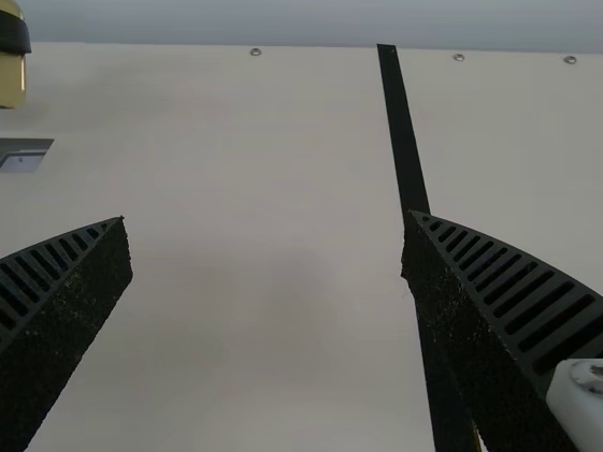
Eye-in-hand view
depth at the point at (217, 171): 0.403 m
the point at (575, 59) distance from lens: 0.544 m
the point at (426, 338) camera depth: 0.301 m
